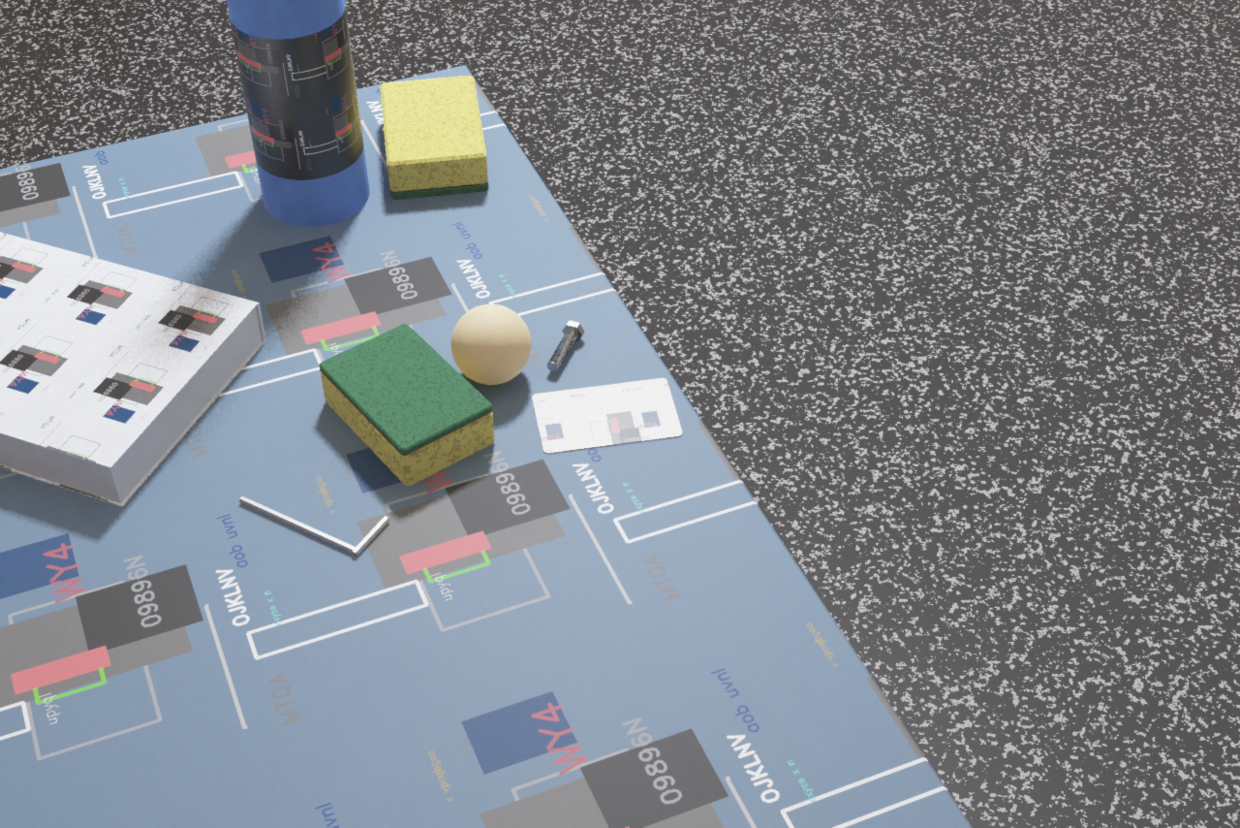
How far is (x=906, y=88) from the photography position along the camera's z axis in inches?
99.26

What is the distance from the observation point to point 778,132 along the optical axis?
2441 millimetres

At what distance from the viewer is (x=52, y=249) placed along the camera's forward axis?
1147 millimetres

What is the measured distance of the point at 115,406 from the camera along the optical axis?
1.033 m

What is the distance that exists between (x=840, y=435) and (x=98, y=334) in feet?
3.527

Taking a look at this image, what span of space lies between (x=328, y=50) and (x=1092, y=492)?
1.105 meters

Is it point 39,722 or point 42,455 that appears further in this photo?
point 42,455

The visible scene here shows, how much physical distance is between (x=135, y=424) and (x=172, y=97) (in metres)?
1.616

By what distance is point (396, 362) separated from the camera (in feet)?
3.482

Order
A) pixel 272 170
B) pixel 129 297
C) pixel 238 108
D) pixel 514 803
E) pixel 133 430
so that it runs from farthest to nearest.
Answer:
pixel 238 108 → pixel 272 170 → pixel 129 297 → pixel 133 430 → pixel 514 803

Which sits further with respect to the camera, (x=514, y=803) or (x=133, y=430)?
(x=133, y=430)

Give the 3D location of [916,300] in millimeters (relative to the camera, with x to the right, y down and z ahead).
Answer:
(372, -142, 2164)

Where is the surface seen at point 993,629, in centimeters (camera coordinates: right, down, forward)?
(38.3, 22.1, 177.1)

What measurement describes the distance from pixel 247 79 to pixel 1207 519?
1199 mm

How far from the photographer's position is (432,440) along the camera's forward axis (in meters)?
1.015

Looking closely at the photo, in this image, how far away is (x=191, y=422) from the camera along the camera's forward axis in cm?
106.9

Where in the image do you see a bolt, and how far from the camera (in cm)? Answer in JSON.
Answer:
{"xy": [565, 344], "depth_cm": 110.6}

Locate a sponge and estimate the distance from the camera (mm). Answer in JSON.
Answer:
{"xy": [407, 403], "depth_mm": 1033}

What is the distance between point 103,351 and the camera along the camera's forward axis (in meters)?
1.070
